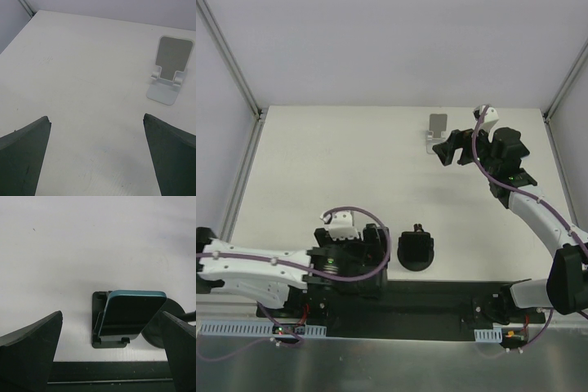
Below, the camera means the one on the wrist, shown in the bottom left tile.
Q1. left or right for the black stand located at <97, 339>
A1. Left.

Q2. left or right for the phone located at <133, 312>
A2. Right.

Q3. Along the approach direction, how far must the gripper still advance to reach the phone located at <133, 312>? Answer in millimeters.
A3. 39 millimeters.

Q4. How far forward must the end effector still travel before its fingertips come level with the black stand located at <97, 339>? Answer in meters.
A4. 0.045 meters.

